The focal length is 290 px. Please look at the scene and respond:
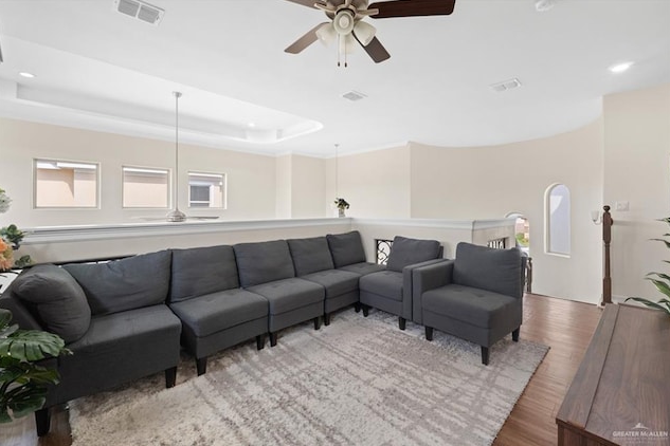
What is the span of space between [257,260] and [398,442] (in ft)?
7.13

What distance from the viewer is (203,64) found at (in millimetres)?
2827

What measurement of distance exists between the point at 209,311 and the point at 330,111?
3173 millimetres

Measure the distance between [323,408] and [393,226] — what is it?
281 centimetres

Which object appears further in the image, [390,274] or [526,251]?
[526,251]

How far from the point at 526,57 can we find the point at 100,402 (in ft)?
14.6

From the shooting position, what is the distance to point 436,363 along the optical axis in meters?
2.48

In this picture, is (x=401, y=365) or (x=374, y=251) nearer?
(x=401, y=365)

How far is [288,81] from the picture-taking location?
323 centimetres

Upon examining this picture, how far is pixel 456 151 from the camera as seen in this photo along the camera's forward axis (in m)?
6.79

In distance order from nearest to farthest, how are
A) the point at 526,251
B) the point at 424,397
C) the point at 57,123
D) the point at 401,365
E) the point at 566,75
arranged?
1. the point at 424,397
2. the point at 401,365
3. the point at 566,75
4. the point at 57,123
5. the point at 526,251

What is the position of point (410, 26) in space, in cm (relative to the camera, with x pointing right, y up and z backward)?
(59, 155, -227)

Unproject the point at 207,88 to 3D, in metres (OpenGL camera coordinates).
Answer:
(-1.49, 1.59, -3.38)

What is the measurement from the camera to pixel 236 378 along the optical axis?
2.26 metres

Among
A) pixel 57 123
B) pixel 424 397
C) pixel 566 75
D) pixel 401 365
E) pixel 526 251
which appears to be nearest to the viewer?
pixel 424 397

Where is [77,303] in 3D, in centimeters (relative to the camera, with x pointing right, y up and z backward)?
(-171, -54, -190)

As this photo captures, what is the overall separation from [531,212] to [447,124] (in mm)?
3064

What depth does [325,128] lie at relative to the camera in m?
5.09

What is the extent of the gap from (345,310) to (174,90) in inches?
149

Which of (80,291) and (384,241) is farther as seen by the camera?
(384,241)

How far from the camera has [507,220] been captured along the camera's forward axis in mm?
4707

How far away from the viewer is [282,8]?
2063 millimetres

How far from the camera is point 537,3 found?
1.97m
